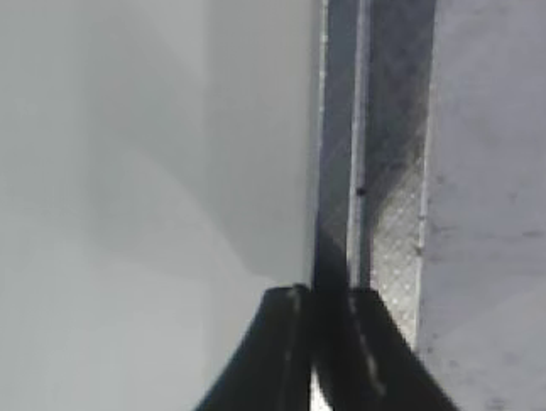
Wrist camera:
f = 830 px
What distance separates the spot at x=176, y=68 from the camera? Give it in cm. 14.9
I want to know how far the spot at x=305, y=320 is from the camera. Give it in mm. 106
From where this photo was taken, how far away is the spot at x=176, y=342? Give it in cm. 16.9
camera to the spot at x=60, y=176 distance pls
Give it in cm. 15.6
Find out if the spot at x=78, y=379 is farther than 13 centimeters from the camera Yes
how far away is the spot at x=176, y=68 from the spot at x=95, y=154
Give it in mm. 22
